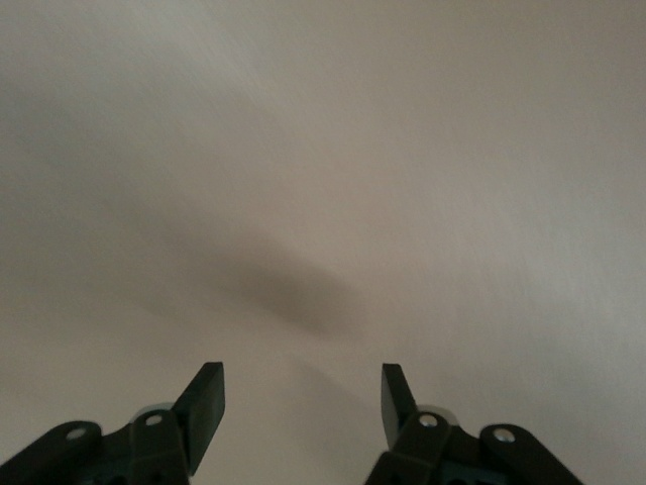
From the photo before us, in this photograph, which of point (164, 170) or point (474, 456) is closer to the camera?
point (474, 456)

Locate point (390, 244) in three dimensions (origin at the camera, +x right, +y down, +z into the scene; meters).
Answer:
(0.032, -0.001, 0.199)

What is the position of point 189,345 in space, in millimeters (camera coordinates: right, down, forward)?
(-75, 53, 212)

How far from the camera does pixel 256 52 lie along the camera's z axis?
186 millimetres

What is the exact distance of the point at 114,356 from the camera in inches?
8.48

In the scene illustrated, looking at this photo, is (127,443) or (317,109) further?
(317,109)

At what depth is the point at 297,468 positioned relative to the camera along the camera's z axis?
0.22 meters

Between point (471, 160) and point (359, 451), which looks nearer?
point (471, 160)

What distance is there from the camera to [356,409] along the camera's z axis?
215 mm

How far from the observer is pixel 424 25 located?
181mm

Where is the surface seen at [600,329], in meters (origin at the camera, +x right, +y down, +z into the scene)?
(0.143, 0.043, 0.202)

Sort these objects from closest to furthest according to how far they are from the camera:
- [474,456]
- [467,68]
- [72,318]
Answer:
1. [474,456]
2. [467,68]
3. [72,318]

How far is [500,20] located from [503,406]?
0.20m

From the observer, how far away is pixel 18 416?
8.82 inches

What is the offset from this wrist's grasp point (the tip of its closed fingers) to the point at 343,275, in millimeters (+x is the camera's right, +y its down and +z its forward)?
(19, -48, 38)

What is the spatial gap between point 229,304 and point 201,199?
2.23 inches

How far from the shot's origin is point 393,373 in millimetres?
147

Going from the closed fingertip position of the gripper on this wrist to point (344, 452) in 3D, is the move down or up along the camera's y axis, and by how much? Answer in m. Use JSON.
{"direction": "down", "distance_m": 0.054}

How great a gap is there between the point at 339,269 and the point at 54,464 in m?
0.14

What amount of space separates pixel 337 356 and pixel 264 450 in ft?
0.23

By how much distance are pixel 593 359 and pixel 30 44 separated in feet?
1.07

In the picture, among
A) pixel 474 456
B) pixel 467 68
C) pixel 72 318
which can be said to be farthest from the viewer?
pixel 72 318

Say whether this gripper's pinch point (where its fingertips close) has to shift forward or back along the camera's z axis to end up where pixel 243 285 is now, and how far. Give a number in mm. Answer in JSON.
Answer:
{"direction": "forward", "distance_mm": 41}

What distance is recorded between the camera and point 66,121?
0.639ft

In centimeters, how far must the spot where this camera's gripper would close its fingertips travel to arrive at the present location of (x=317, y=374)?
4.9

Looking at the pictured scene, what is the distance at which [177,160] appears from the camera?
0.643 ft

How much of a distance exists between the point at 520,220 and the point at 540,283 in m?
0.04
